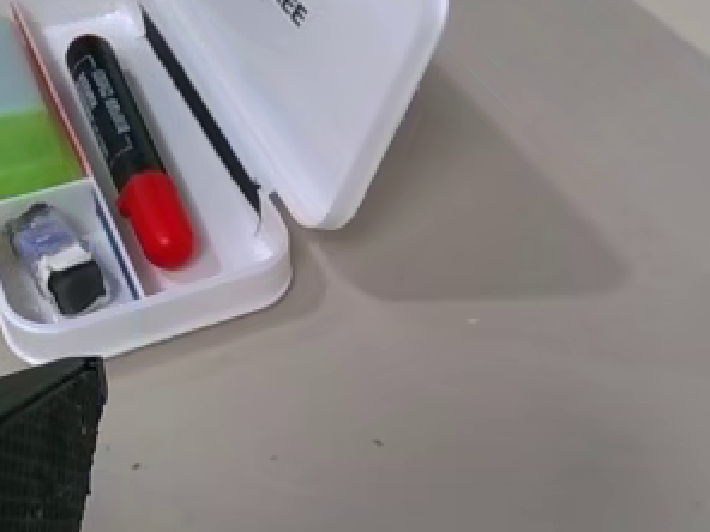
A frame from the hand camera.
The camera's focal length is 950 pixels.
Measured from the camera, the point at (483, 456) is 246 mm away.
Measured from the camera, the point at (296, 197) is 291 mm away.
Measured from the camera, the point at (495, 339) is 277 mm away.
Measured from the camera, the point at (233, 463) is 243 mm away.
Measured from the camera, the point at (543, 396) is 261 mm away.
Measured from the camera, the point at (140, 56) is 383 mm away.
